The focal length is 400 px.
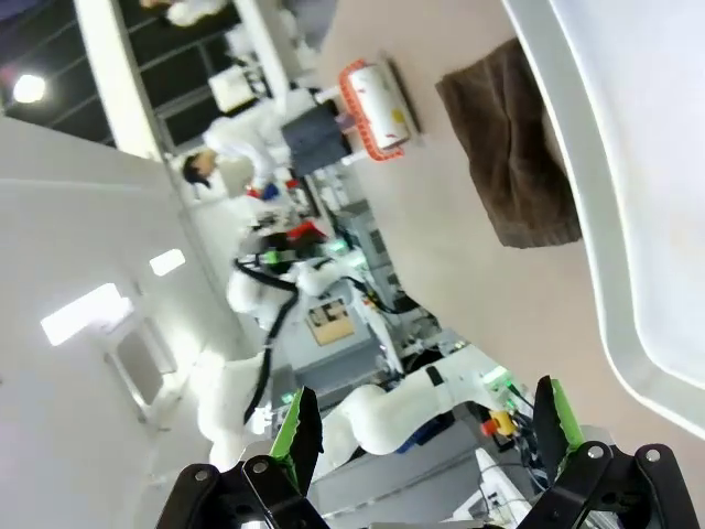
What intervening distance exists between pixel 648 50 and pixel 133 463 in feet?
9.285

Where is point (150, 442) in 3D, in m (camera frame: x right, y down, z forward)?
(-1.388, 1.169, 2.442)

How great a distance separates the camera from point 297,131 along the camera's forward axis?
51.5 centimetres

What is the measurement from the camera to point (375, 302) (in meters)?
2.496

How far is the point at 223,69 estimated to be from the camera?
549.2 centimetres

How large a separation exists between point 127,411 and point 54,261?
1.129 metres

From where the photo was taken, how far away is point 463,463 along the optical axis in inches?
145.49

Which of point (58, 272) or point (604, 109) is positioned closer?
point (604, 109)

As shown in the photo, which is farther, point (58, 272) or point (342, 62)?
point (58, 272)

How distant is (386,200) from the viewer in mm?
802

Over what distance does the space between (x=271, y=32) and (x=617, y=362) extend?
1.785 m

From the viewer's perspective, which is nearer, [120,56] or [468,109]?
[468,109]

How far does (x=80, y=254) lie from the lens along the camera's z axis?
2568mm

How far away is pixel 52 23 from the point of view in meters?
3.893

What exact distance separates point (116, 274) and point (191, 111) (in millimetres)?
3734

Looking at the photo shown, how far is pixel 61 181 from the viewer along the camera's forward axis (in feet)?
8.390

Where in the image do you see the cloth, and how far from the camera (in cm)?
(512, 144), 27.8 cm

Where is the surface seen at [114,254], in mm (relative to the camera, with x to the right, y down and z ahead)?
(-2054, -200, 3138)
